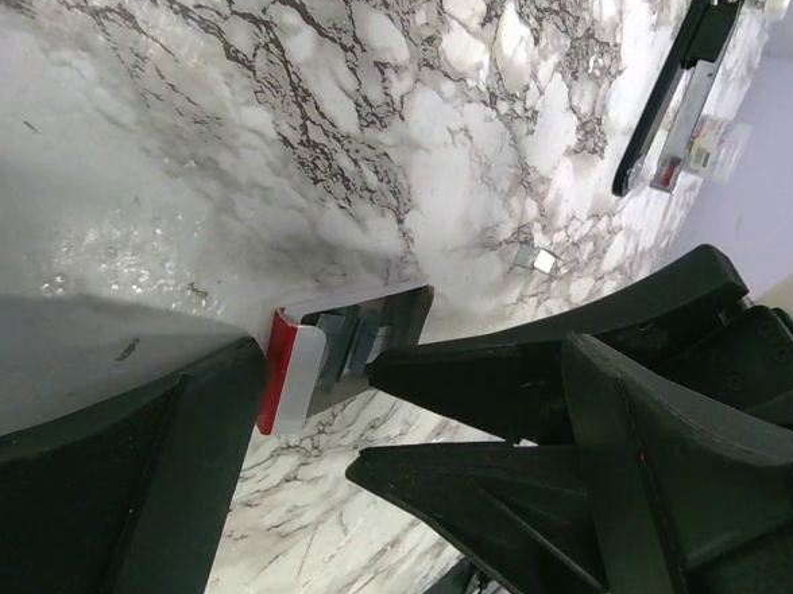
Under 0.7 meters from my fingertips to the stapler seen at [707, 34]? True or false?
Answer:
true
